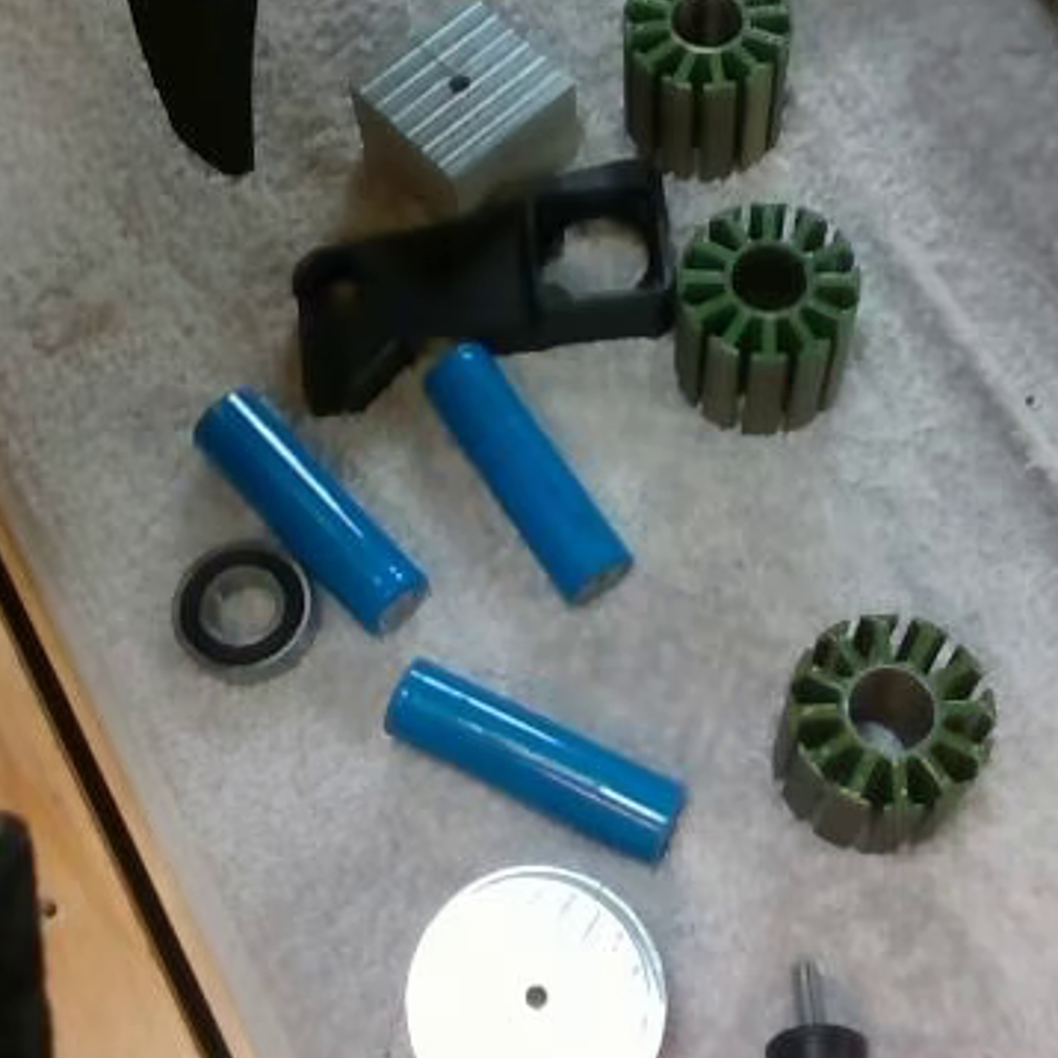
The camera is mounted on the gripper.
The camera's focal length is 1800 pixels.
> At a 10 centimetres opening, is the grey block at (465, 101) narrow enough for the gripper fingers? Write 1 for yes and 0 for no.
1
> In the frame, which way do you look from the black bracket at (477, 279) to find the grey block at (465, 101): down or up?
Up.
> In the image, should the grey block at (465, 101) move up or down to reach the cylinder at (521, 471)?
Down.
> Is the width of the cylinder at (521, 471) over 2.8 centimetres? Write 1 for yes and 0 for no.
0
